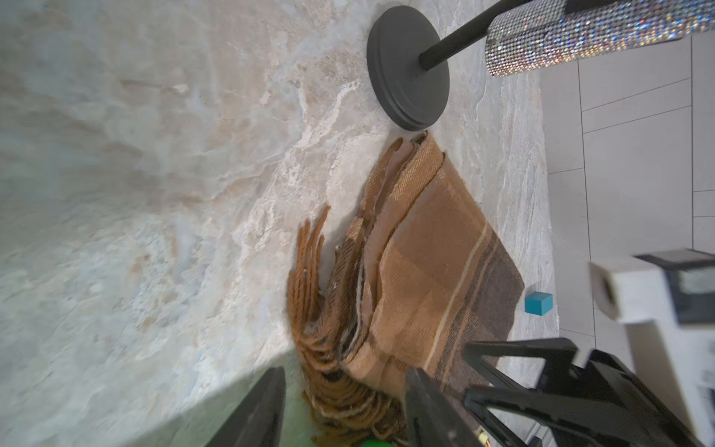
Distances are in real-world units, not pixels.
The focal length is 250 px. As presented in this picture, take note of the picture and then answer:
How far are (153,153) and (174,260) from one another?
6.2 cm

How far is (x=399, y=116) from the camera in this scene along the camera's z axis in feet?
0.83

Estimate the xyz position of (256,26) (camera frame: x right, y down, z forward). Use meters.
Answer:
(-0.069, -0.139, 0.182)

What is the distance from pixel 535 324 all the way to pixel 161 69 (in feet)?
2.10

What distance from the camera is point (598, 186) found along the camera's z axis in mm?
493

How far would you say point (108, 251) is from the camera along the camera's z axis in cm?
13.8

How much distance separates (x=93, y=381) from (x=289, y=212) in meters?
0.14

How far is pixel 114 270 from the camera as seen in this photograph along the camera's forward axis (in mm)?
140

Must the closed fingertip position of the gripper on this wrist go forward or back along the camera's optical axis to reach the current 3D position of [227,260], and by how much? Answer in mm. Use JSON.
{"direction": "forward", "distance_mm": 76}

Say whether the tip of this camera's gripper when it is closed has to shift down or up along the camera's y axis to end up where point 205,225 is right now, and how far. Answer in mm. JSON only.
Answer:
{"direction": "up", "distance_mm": 52}

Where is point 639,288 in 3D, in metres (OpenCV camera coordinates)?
(0.173, 0.033, 0.150)

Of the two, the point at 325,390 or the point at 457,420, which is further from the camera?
the point at 325,390

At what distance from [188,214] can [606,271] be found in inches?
10.67

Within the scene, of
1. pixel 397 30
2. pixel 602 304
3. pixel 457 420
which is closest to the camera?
pixel 457 420

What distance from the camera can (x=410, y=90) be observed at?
0.26 metres

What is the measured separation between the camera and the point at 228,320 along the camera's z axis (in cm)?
17.2

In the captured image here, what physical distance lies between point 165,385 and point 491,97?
47.5 cm

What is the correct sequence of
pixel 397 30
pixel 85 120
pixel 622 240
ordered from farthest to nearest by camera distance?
pixel 622 240
pixel 397 30
pixel 85 120

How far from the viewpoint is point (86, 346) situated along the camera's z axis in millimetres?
133

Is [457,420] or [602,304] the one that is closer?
[457,420]

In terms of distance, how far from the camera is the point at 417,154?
0.852 ft

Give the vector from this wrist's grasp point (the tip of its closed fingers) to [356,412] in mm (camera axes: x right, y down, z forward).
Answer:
(5, 95, 116)

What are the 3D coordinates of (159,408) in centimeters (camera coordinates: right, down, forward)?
(-11.6, 10.2, 15.1)

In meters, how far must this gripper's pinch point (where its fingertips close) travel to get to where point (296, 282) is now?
0.11

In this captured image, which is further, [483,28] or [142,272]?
[483,28]

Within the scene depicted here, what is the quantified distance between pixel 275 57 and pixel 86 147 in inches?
5.10

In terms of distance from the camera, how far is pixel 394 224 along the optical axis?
24.1cm
